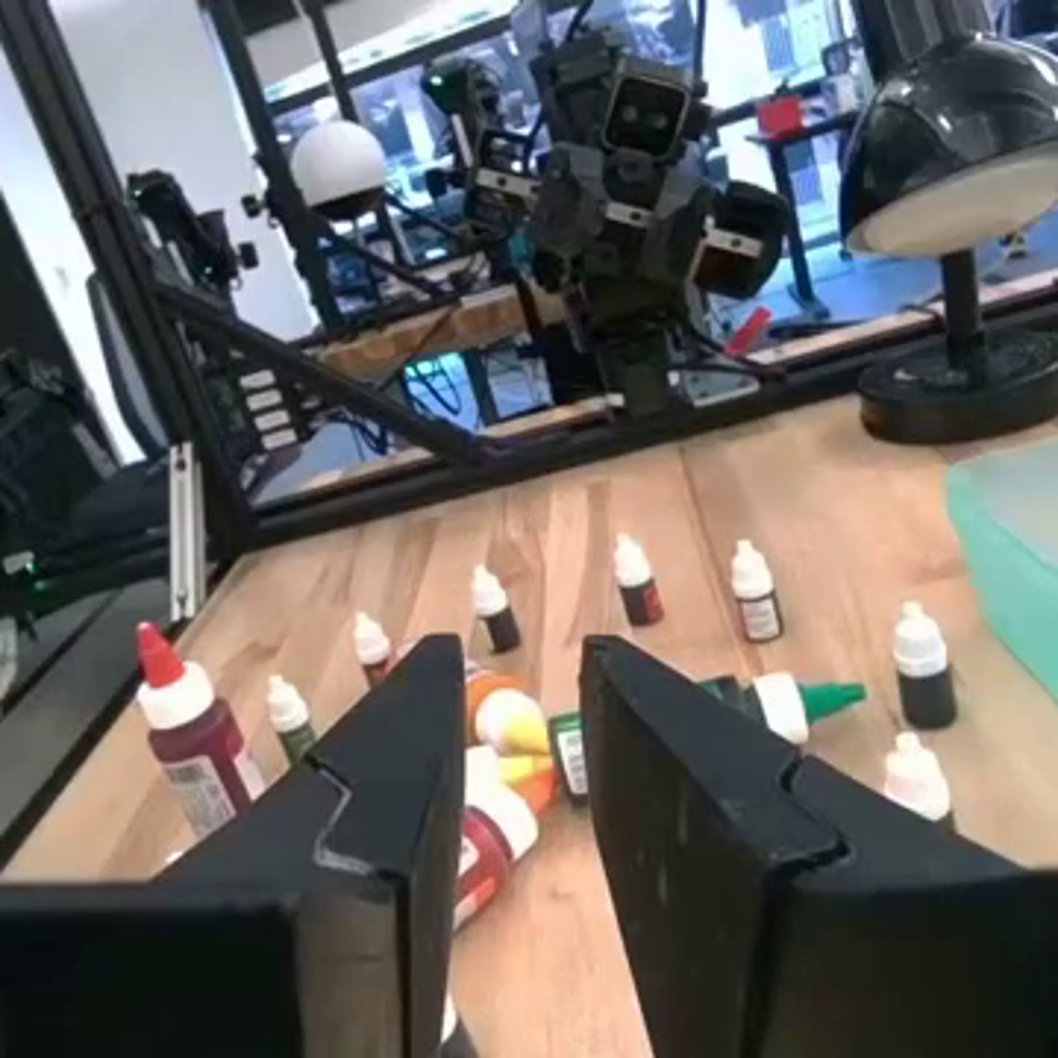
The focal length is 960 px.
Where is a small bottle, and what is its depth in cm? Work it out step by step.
Position in the image: (927, 686)
Edge pixels: (911, 602), (932, 727)
Span in the image = √((932 - 911)² + (727 - 602)²) = 127 px
Actual span ≈ 4.7 cm
Depth = focal length · actual span / span in the image = 960 · 4.7 / 127 = 35.5 cm
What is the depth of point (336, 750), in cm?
7.7
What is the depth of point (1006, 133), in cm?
44.0
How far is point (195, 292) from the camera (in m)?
0.77
